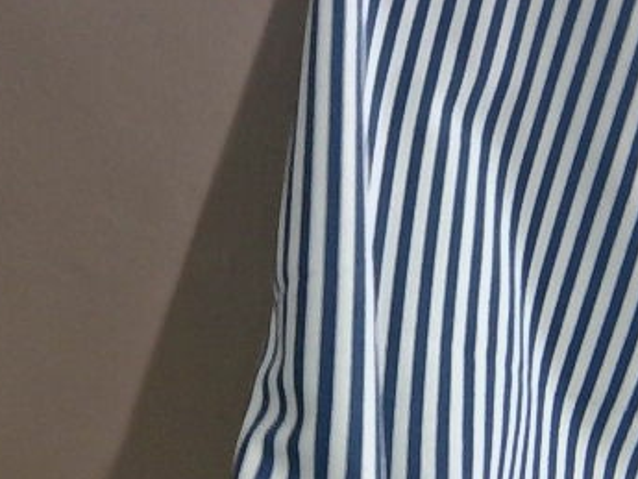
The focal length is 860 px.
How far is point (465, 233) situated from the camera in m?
0.225

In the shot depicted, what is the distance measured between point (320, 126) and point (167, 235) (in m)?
0.047

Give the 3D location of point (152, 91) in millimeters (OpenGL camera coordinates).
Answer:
(-42, 37, -215)

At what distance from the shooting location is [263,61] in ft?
0.714

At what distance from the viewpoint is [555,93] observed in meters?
0.232

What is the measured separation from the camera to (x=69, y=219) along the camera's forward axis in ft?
0.699

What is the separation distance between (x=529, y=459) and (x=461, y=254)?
58 mm

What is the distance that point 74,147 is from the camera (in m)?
0.213

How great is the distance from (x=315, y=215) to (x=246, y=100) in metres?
0.038

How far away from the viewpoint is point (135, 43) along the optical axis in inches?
8.45

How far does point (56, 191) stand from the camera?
21.3 centimetres

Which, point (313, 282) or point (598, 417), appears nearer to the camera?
point (313, 282)

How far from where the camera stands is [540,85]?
0.761 feet

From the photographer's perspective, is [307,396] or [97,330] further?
[97,330]

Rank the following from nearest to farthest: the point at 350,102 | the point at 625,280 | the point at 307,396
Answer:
the point at 307,396
the point at 350,102
the point at 625,280

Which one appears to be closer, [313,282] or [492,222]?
[313,282]

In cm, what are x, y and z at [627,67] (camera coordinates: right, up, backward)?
(8.1, 4.5, -23.3)

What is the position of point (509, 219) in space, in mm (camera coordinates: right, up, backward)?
(50, 5, -231)

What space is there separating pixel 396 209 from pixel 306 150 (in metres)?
0.029

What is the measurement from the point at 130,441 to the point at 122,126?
8.0 centimetres

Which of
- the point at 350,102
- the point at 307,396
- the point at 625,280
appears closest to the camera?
the point at 307,396

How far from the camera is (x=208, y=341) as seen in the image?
21.8 cm

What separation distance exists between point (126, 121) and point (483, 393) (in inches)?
4.48
